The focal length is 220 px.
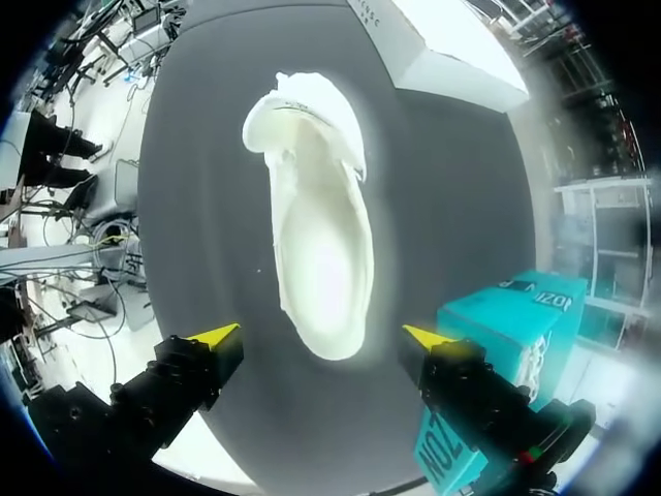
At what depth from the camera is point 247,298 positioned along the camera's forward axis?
245 millimetres

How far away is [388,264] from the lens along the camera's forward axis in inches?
10.28

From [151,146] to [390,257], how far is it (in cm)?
37.4

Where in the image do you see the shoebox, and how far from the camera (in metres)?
(496, 342), 0.157 metres

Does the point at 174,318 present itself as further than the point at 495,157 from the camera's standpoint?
No

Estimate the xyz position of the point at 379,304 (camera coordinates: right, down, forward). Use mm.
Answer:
(70, 67, 263)

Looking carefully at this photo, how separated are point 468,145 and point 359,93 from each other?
0.633 ft

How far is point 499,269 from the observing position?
287 millimetres

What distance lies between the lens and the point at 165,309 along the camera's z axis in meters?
0.234

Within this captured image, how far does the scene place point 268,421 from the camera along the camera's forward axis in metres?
0.258

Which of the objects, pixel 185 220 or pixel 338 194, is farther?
pixel 185 220

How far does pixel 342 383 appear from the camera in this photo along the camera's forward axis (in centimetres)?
26.5

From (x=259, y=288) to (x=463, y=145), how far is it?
0.367 m

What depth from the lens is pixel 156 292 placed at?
0.231 m

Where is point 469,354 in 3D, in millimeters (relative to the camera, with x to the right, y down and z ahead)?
(57, 40, 64)

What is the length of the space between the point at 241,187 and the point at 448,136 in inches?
12.13

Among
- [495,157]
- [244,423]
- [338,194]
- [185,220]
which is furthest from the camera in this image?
[495,157]

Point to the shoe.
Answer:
(317, 221)

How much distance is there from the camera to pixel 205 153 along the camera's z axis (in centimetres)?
22.8
